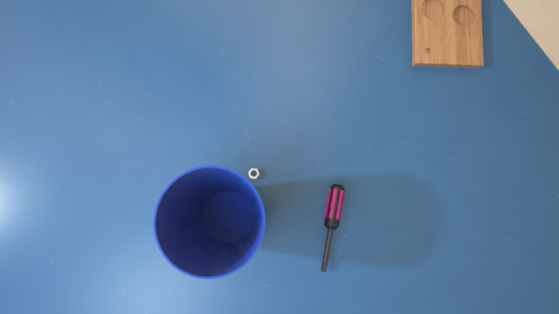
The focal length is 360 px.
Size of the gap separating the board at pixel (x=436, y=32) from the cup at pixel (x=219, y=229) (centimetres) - 21.3 cm
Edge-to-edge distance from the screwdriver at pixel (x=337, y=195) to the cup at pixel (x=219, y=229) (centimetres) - 6.4 cm
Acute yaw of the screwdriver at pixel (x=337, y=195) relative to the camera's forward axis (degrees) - 8 degrees
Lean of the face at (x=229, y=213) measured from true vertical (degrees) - 90 degrees
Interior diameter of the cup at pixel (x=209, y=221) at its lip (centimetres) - 7.5 cm
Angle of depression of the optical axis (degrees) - 82 degrees
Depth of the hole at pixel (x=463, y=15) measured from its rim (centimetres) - 0.5 cm
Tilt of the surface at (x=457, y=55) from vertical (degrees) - 90 degrees
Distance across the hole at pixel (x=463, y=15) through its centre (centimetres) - 2.3 cm
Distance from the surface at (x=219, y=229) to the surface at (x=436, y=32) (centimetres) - 29.6 cm
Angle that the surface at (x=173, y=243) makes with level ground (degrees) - 85 degrees
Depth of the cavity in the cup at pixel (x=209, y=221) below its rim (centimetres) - 10.0 cm
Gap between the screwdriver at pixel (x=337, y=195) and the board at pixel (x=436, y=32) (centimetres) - 14.6 cm
